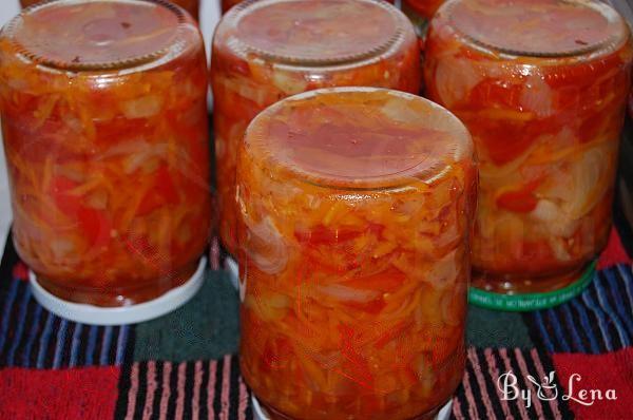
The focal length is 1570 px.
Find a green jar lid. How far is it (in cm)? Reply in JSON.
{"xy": [531, 298], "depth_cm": 75.1}
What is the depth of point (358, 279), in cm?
61.1
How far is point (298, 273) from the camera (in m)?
0.618
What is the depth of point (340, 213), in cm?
59.9
